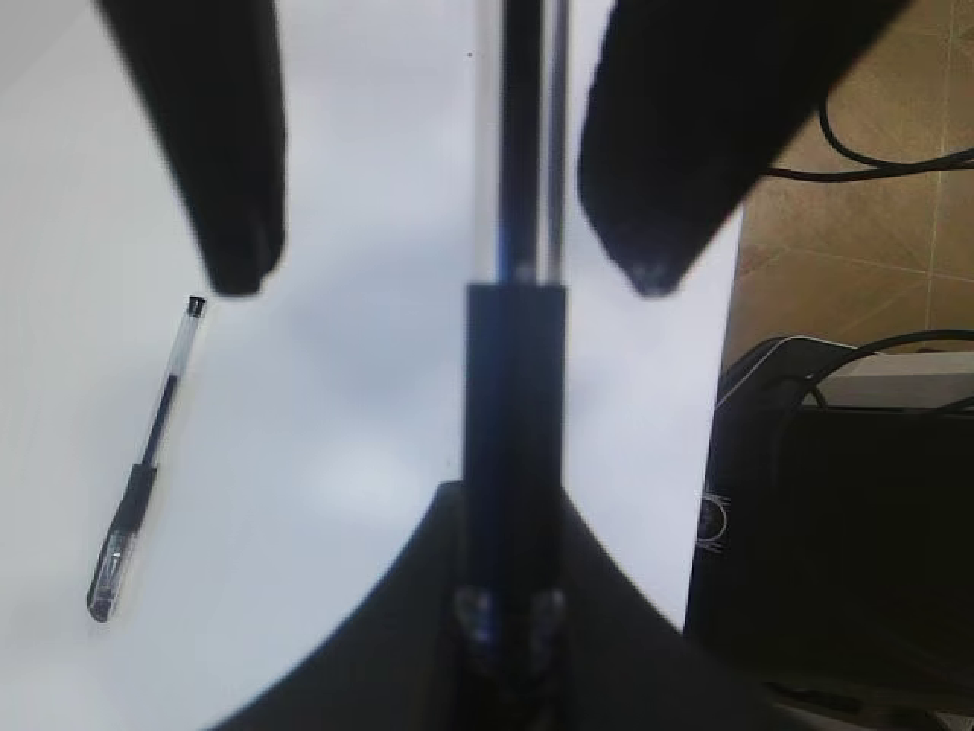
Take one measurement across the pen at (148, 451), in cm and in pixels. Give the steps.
Physical size ≈ 15.0 cm
Edge pixels: (94, 619), (198, 297)
Size in pixels = sqrt((198 - 94)^2 + (619 - 297)^2) = 338 px
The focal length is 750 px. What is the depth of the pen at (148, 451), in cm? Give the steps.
Distance from the camera = focal length * physical size / size in pixels = 750 * 15.0 / 338 = 33.3 cm
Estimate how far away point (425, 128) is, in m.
0.384
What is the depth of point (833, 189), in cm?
113.3
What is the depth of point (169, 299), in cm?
37.1
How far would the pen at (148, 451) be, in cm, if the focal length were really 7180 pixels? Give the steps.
Distance from the camera = focal length * physical size / size in pixels = 7180 * 15.0 / 338 = 318.6 cm
